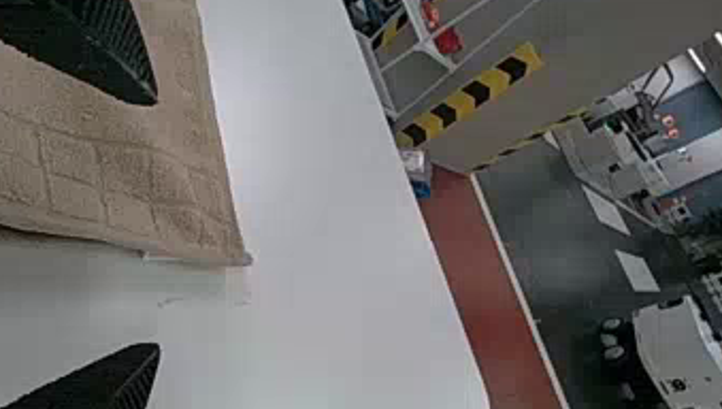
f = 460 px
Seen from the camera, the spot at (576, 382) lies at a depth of 287 cm.
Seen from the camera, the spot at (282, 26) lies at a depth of 49 cm.
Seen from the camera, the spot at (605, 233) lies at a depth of 597 cm.
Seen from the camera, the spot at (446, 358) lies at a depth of 43 cm.
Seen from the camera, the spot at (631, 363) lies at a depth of 349 cm.
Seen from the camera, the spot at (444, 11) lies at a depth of 246 cm.
